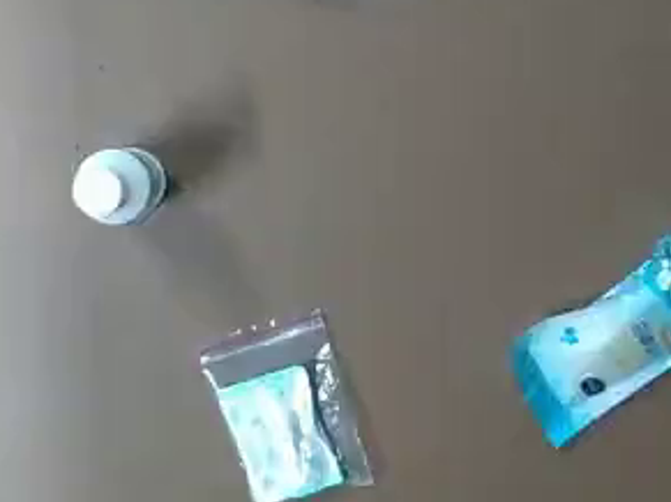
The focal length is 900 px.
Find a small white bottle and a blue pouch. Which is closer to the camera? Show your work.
Small white bottle: pixel (116, 180), depth ≈ 51.8 cm
Blue pouch: pixel (584, 362), depth ≈ 59.8 cm
Comparison: 51.8 < 59.8
Answer: small white bottle
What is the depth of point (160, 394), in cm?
62.0
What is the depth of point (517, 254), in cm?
59.7
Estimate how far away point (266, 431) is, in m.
0.618
